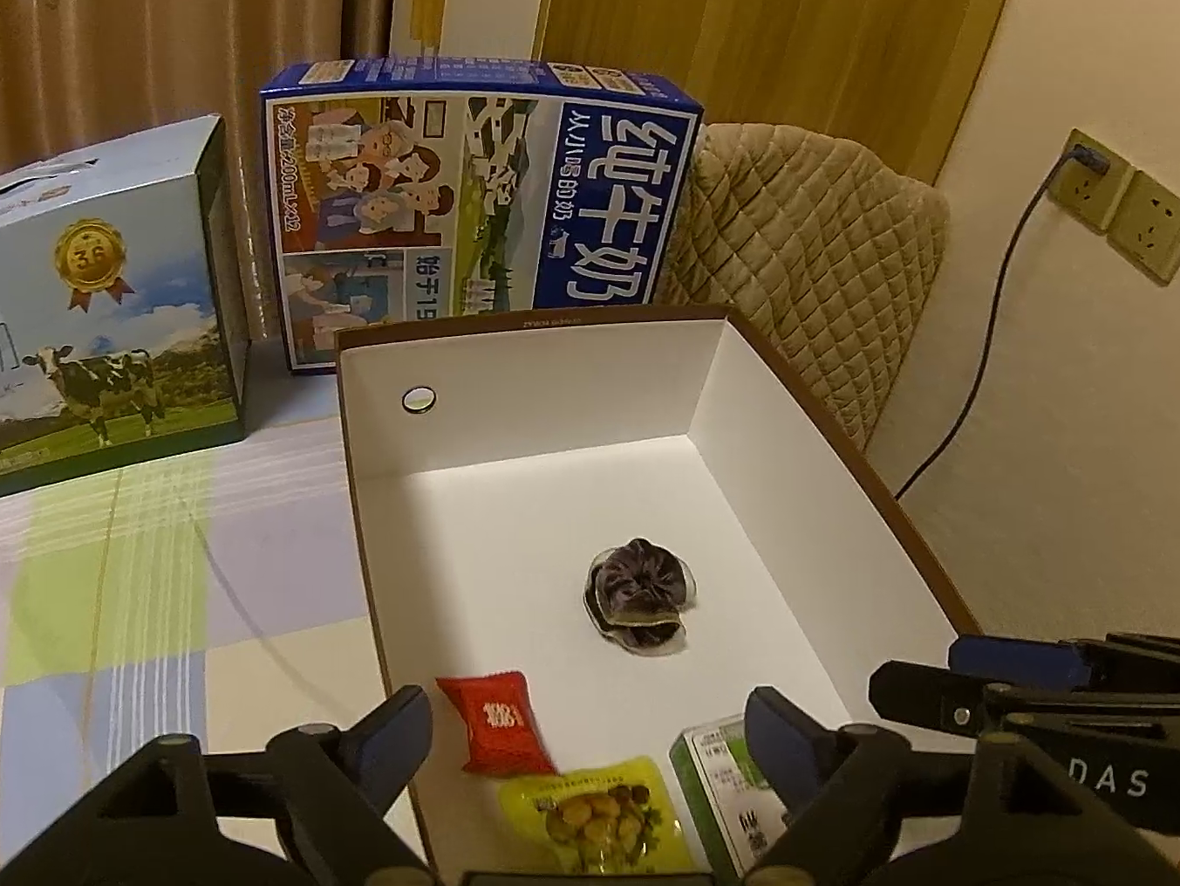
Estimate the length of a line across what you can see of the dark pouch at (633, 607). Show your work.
True size ~ 5.9 cm
Endpoints: (617, 644), (660, 546)
Size in the image = sqrt((660 - 617)**2 + (644 - 546)**2) = 107 px
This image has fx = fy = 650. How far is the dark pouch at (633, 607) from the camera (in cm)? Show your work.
Distance from the camera = focal length * true size / size in the image = 650 * 5.9 / 107 = 35.8 cm
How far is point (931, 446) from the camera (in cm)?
74.6
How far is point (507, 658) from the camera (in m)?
0.343
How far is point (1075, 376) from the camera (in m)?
0.535
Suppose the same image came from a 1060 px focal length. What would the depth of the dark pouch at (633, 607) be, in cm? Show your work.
Distance from the camera = focal length * true size / size in the image = 1060 * 5.9 / 107 = 58.4 cm
